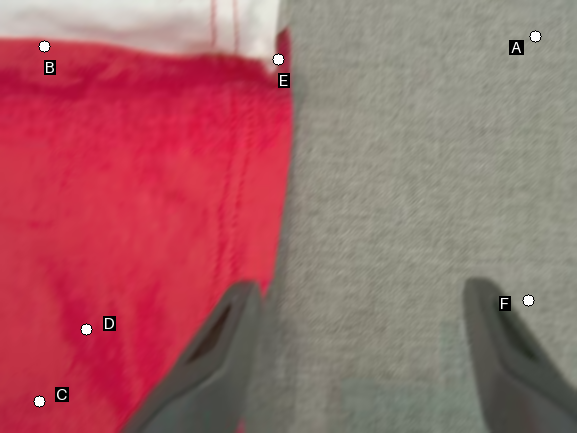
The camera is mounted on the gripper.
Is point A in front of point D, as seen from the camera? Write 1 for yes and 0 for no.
0
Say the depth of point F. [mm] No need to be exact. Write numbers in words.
one hundred forty-four millimetres
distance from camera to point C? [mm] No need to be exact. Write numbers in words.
one hundred thirty-eight millimetres
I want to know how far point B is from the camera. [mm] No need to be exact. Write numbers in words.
one hundred forty-six millimetres
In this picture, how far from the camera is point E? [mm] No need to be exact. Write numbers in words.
one hundred forty-two millimetres
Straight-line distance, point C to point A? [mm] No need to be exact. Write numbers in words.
one hundred ninety millimetres
